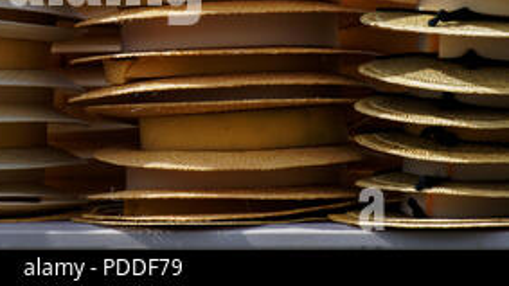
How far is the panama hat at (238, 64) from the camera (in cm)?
435.0
